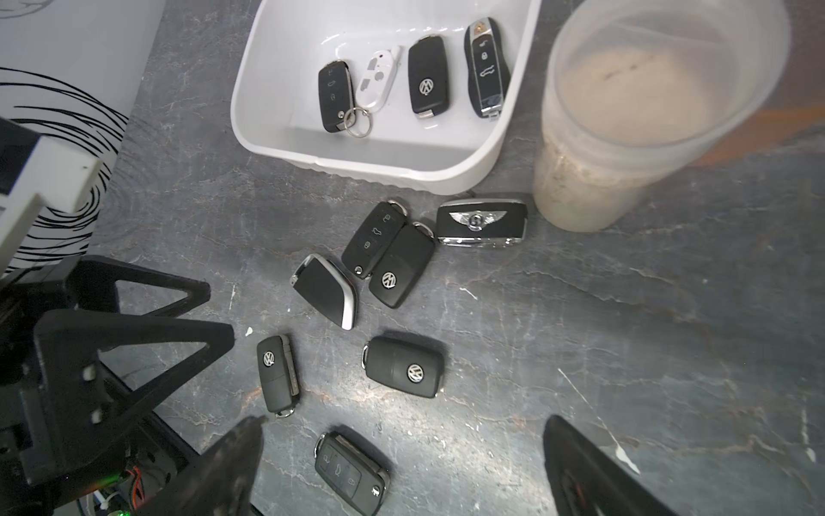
Tell me the distance between the black flip key at (x=428, y=74) and the black car key at (x=348, y=470). Report lengths in inches. -> About 12.3 inches
The black flip key at (x=428, y=74) width (inches)? -> About 1.4 inches
Range to the black flip key at (x=428, y=74) (inches)? -> About 9.7 inches
Okay, and how long is the black flip key at (x=428, y=74) (inches)? -> About 2.7 inches
Along the viewing direction, how far away is the black car key at (x=348, y=470) (inches)? -> About 9.1 inches
